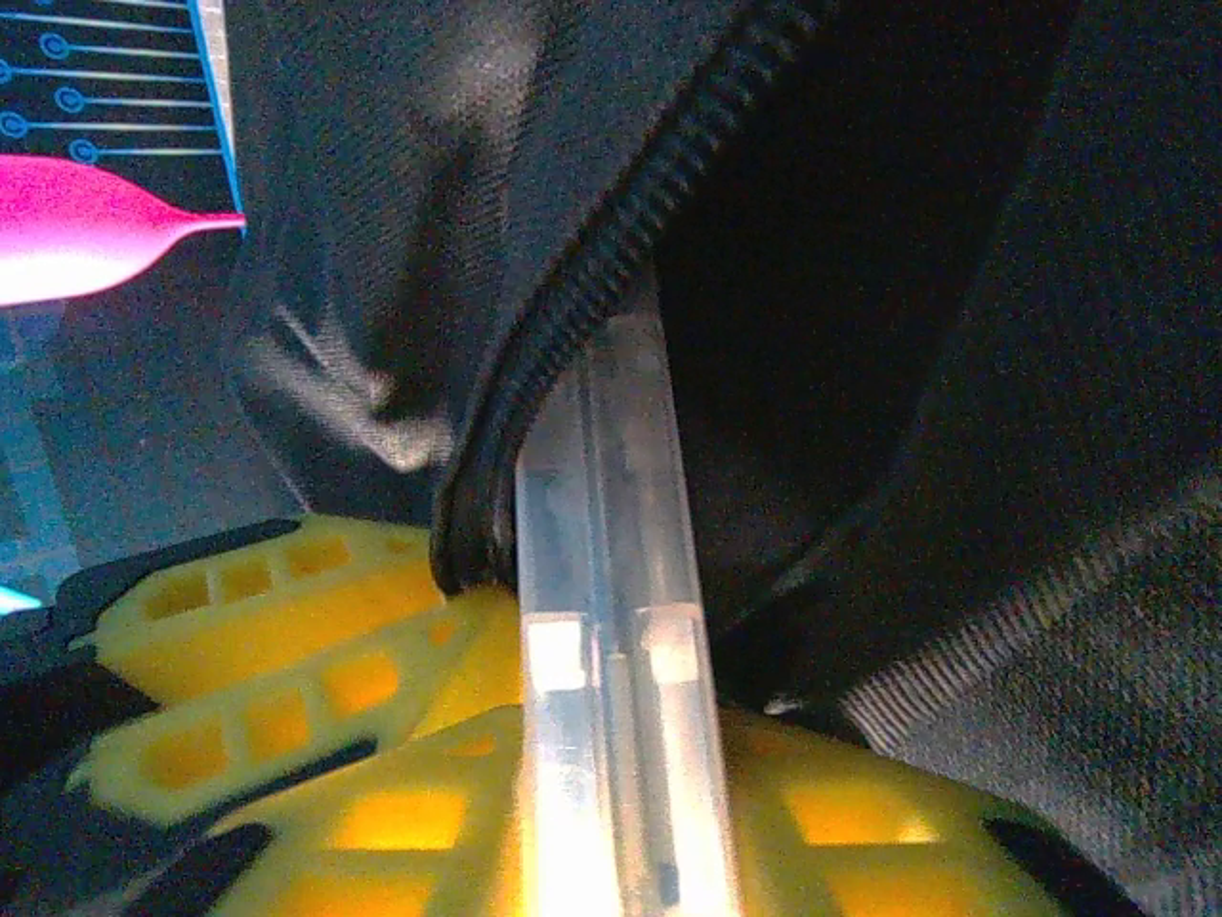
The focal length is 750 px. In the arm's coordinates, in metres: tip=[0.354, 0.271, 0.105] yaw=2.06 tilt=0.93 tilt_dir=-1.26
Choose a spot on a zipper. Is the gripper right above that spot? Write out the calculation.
Zipper: at (631, 211)
Where the gripper would land: (802, 651)
Error right in the image ≈ 0.009 m (measured parallel to the ground, though from here the point appears left of the landing spot)
Error up in the image ≈ 0.063 m
Image right, in the arm's axes = (cos(yaw), sin(yaw)) = (cos(2.06), sin(2.06)) = (-0.470, 0.883)
Image up, in the arm's axes = (-sin(yaw), cos(yaw)) = (-0.883, -0.470)
Move = error right × image right + error up × image up = 0.009 × (-0.470, 0.883) + 0.063 × (-0.883, -0.470) = (-0.060, -0.022) m
New position = tip + move = (0.354, 0.271) + (-0.060, -0.022) = (0.294, 0.249) m
Distance to move = √((-0.060)² + (-0.022)²) = 0.064 m
Lined up (within 0.02 m)? 0.064 ≥ 0.02, so no
